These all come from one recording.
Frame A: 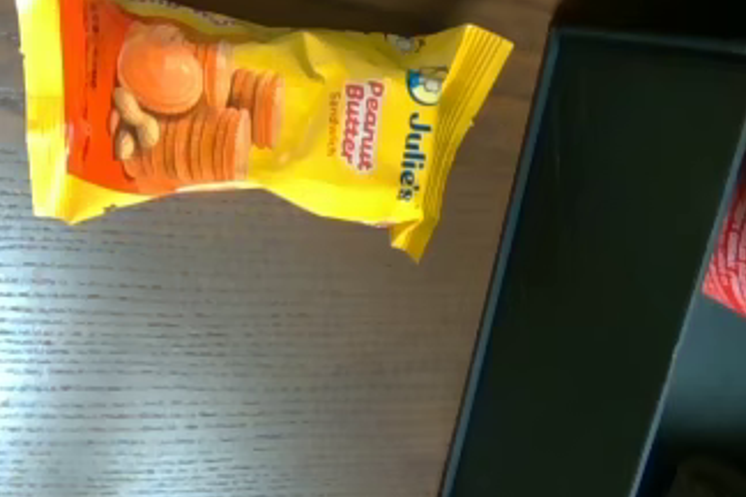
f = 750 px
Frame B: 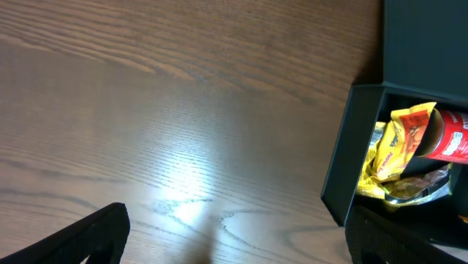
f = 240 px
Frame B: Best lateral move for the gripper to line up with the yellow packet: right.
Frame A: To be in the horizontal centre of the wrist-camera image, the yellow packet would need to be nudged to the right.
